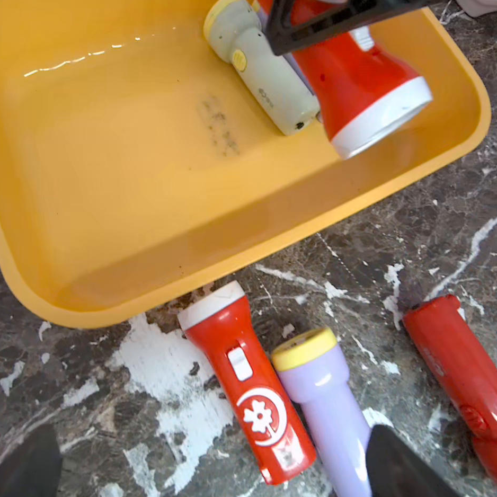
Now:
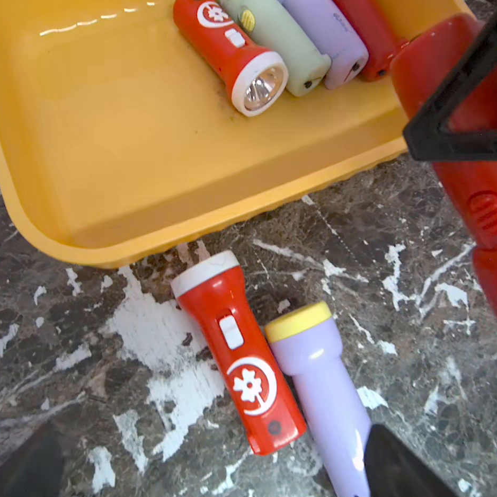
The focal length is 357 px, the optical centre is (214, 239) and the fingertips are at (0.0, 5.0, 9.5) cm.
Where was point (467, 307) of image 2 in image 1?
[465, 323]
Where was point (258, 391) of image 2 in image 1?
[269, 422]
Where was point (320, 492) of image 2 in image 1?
out of view
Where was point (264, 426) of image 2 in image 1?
[275, 456]
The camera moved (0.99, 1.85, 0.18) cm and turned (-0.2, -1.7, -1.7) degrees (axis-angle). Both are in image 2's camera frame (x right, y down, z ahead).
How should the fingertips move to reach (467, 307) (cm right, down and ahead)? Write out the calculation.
In image 1: (465, 323)
Lens distortion: small
Corrected for the turn = (465, 323) rotated by (0.2, 1.7, 1.7) degrees = (478, 331)
Shift in y = 331 − 307 = 24 px
Pixels from centre = 331 − 239 = 92 px
Depth = (focal length × move down − pixels from centre × move ahead) ÷ shift = (357 × 1.85 − 92 × 0.18) ÷ 24 = (660.45 − 16.56) ÷ 24 = 643.89 ÷ 24 = 26.8 cm
Right of the camera ≈ 19.1 cm
Down from the camera ≈ 4.8 cm
From the fingertips = (right, down, depth) − fingertips = (19.1, 4.8, 26.8) − (0.0, 5.0, 9.5) = (19.1, -0.2, 17.3) cm
Would the fingertips close on that exact spot? no
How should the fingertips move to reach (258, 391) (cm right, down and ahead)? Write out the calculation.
In image 1: (269, 422)
Lens distortion: small, but non-square pixels can throw off triangulation
Estimated depth ≈ 21.4 cm
Right of the camera ≈ 2.7 cm
Down from the camera ≈ 8.6 cm
From the fingertips = (right, down, depth) − fingertips = (2.7, 8.6, 21.4) − (0.0, 5.0, 9.5) = (2.7, 3.6, 11.9) cm
Would the fingertips close on that exact spot? no
